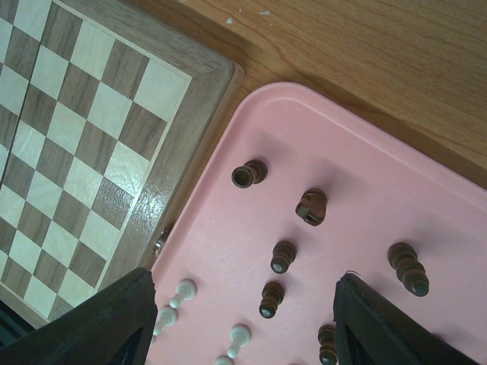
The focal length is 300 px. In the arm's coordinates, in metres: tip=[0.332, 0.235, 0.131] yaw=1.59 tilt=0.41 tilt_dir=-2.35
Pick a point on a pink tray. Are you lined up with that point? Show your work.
Pink tray: pixel (391, 195)
Where the gripper would land: (297, 207)
Gap right in the image ~ 0.058 m
Gap up in the image ~ 0.012 m
Image right, in the arm's axes = (cos(yaw), sin(yaw)) = (cos(1.59), sin(1.59)) = (-0.019, 1.000)
Image up, in the arm's axes = (-sin(yaw), cos(yaw)) = (-1.000, -0.019)
Move = gap right * image right + gap up * image up = 0.058 * (-0.019, 1.000) + 0.012 * (-1.000, -0.019) = (-0.013, 0.058) m
New position = tip + move = (0.332, 0.235) + (-0.013, 0.058) = (0.319, 0.293) m
Distance to move = sqrt((-0.013)**2 + 0.058**2) = 0.059 m
Lined up (within 0.02 m)? 0.059 >= 0.02, so no
